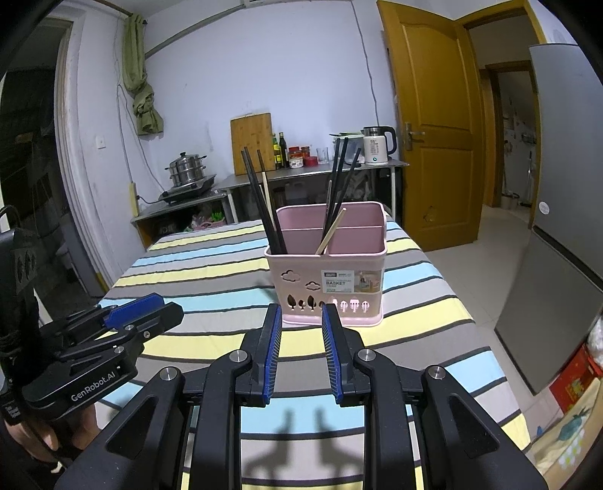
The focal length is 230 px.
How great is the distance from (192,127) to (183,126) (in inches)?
3.34

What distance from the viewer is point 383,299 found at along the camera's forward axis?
33.1 centimetres

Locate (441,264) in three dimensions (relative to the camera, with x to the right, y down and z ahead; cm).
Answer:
(105.2, 8.5, 149.5)

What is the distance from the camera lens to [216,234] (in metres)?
0.68

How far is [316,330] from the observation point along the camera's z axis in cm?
30.2

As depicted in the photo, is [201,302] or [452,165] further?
[452,165]

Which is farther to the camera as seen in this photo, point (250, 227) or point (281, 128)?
point (281, 128)

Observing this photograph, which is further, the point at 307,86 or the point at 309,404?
the point at 307,86

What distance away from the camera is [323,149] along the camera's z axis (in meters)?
1.54

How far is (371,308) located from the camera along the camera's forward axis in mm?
285

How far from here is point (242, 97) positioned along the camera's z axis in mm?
1414

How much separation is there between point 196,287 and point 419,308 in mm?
406

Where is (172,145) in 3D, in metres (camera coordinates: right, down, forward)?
(-1.025, -0.863, 1.522)

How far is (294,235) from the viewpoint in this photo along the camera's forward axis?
1.010 ft

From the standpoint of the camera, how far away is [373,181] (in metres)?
1.67

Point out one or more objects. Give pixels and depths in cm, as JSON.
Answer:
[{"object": "kettle", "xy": [377, 150], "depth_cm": 121.0}, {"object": "wooden door", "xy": [433, 124], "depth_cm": 120.1}]

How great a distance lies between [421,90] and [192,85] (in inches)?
65.83

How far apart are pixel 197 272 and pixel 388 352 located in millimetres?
421
